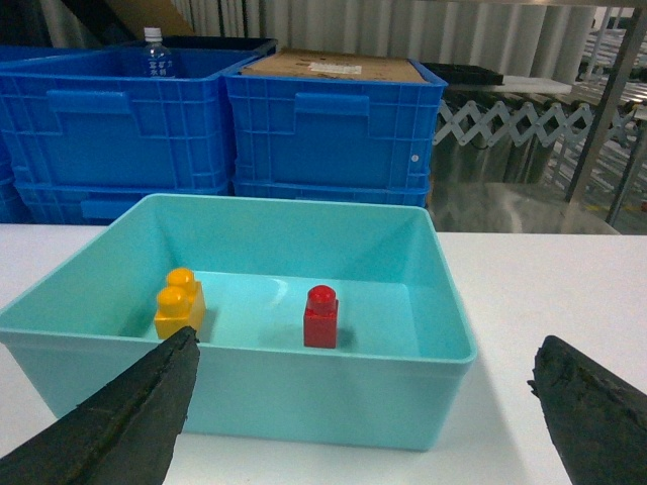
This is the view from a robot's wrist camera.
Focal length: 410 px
<question>If you reflected this image in a mirror held along its side edge, would the reflection show the yellow brick at 179,304 to the right or left of the red block at 320,318?</question>
<answer>right</answer>
<question>Which sits closer to the frame's right border: the yellow brick at 179,304 or the red block at 320,318?</question>
<answer>the red block</answer>
